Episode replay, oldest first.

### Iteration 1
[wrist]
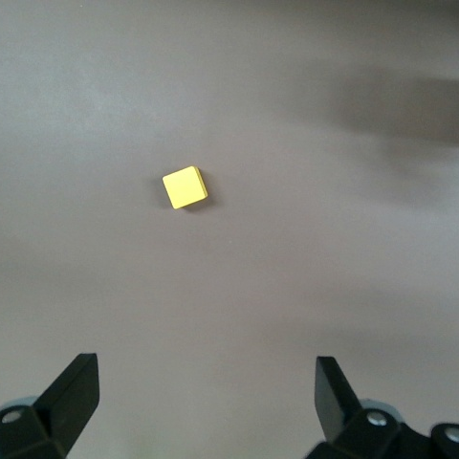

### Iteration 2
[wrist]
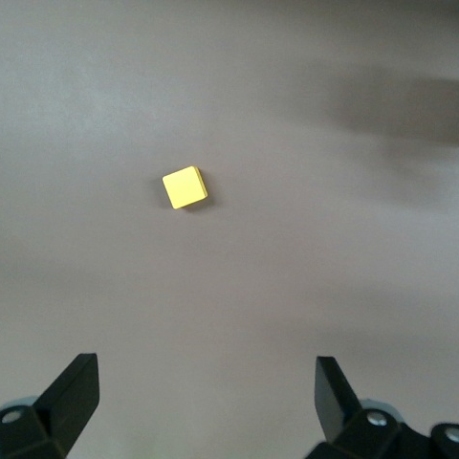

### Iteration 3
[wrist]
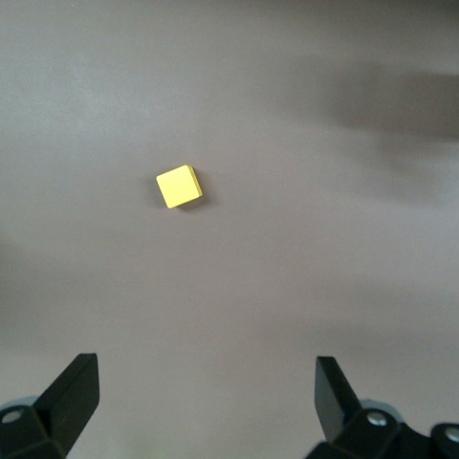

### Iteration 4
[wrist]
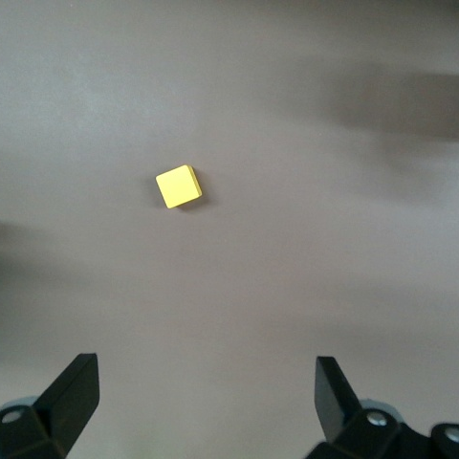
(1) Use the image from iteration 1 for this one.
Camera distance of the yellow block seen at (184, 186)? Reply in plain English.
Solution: Somewhere near 53.2 cm.
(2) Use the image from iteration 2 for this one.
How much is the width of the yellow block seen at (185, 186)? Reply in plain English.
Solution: Just about 5.5 cm.
